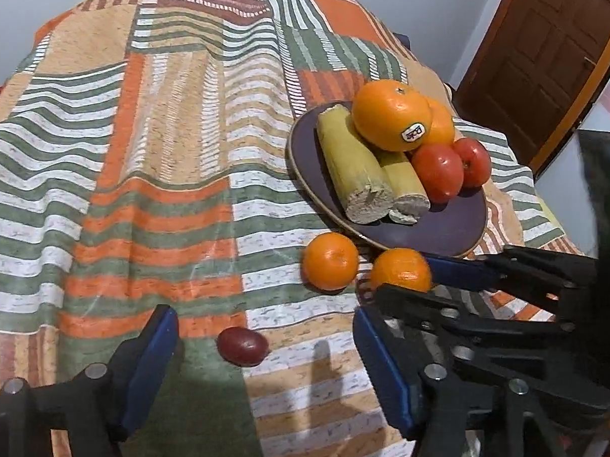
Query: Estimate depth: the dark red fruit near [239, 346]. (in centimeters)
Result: About 15.0 centimetres.
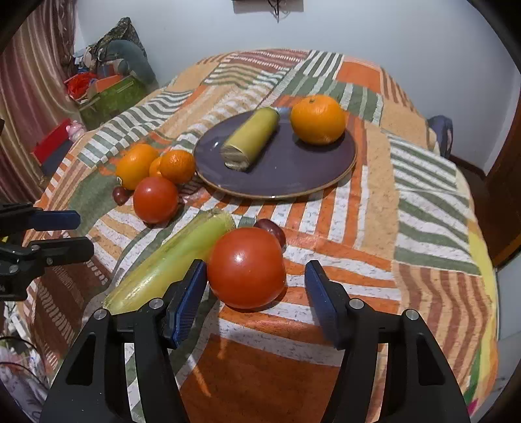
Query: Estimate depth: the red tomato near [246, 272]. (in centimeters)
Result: About 10.2 centimetres.
